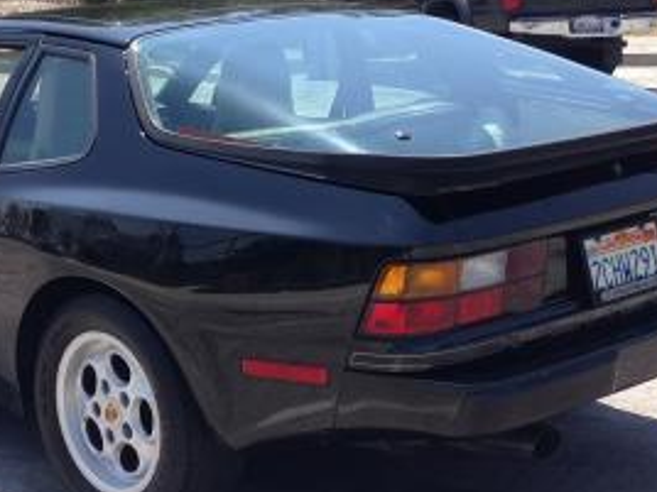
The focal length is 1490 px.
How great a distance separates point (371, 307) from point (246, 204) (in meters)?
0.46

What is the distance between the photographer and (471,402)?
3657mm

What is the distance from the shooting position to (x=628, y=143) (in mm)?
4139

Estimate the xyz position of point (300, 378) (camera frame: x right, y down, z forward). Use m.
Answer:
(-0.07, 0.33, 3.78)

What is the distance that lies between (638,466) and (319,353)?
155 centimetres

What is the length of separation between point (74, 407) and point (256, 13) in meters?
1.48

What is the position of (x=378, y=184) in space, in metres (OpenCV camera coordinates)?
(0.12, -0.15, 3.69)

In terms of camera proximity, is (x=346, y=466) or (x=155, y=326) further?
(x=346, y=466)

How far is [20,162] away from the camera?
14.9 feet

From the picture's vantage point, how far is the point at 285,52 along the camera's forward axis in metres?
4.68

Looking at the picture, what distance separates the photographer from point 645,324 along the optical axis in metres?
4.19

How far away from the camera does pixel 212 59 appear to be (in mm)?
4522

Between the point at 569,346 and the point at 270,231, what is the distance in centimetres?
85

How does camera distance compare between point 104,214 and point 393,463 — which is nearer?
point 104,214

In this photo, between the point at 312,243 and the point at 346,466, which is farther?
the point at 346,466

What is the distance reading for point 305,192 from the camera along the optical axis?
3786 millimetres

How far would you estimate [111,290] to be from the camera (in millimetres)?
4145

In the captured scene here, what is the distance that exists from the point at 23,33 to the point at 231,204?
1346 millimetres

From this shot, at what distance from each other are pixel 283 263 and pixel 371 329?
0.28 metres

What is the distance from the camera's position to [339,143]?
4.15 m

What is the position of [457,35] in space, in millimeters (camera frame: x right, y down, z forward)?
(437, -722, 5166)
